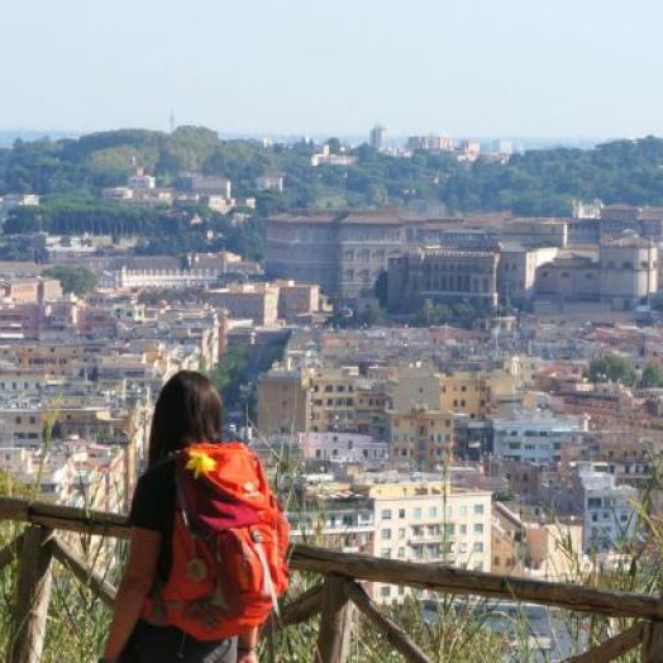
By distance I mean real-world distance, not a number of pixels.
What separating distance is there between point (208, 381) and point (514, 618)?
95cm

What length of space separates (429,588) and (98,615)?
839 millimetres

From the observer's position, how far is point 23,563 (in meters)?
6.04

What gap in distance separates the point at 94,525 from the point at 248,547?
3.00ft

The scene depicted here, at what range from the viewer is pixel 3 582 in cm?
630

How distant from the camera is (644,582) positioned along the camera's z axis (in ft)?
19.3

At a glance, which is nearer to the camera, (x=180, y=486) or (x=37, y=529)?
(x=180, y=486)

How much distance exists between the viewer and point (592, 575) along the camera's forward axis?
6.02 m

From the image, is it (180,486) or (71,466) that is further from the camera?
(71,466)

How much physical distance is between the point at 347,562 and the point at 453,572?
0.17m

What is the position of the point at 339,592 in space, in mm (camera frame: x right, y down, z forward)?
(9, 298, 5630)

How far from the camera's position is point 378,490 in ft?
99.5

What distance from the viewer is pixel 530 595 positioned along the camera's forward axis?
5377mm

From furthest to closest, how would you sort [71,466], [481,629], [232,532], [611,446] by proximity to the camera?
[611,446], [71,466], [481,629], [232,532]

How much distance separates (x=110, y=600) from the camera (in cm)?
590

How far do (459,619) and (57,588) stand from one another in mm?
632

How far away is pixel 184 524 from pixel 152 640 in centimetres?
17

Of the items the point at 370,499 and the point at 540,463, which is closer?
the point at 370,499

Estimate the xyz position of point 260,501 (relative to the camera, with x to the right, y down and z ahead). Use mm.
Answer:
(-73, 173, 5006)

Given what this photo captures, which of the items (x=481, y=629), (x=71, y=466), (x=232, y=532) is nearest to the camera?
(x=232, y=532)

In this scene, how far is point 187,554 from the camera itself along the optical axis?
16.3 feet

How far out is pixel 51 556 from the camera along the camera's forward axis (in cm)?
605

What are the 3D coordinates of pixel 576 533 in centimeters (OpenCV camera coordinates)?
(38, 31, 770)
